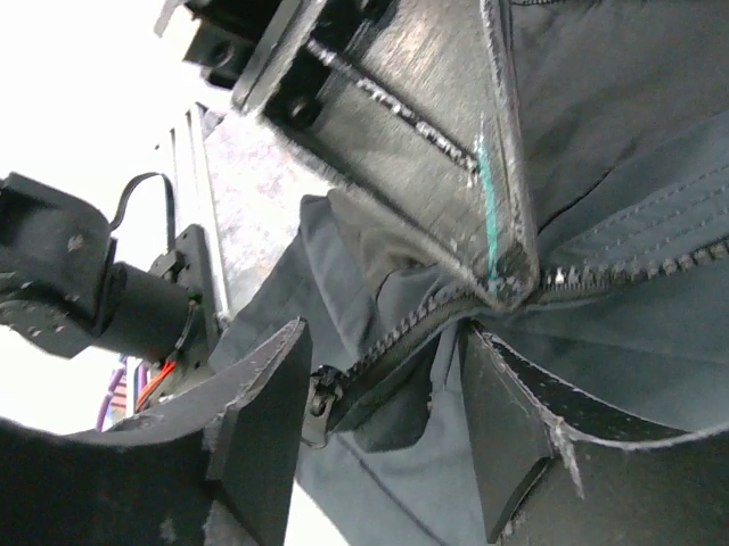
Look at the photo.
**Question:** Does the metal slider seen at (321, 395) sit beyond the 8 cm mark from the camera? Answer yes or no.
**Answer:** Yes.

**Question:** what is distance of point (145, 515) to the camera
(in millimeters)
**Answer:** Its depth is about 55 mm.

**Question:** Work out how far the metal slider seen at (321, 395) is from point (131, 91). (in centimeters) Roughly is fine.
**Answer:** roughly 55 cm

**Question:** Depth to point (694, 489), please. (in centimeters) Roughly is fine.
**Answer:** It's about 4 cm away.

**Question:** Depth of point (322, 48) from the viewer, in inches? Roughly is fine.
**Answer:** Estimated at 5 in.

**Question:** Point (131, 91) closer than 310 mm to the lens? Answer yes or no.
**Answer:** No.

